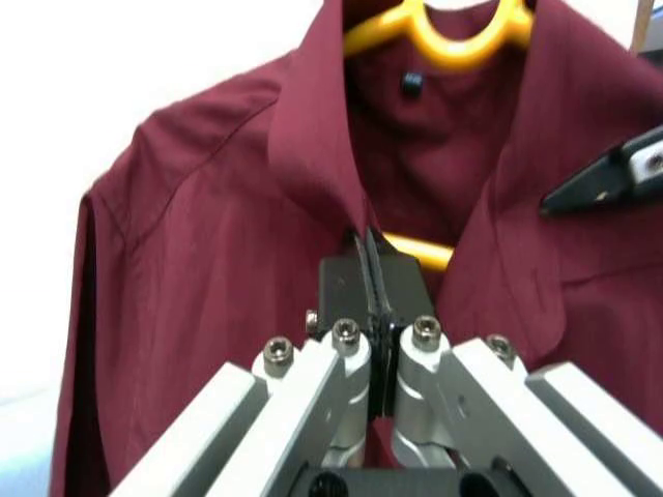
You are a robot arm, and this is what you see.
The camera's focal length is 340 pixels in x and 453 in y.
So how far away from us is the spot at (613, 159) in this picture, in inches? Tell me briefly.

The camera depth at the spot at (613, 159) is 6.5 inches.

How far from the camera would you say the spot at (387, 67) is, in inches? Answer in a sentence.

The range from the camera to the spot at (387, 67) is 8.2 inches.

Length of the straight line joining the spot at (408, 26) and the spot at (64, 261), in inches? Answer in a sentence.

The distance from the spot at (408, 26) to the spot at (64, 261) is 23.5 inches.

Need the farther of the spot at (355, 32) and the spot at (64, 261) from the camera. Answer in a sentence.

Out of the spot at (355, 32) and the spot at (64, 261), the one further from the camera is the spot at (64, 261).

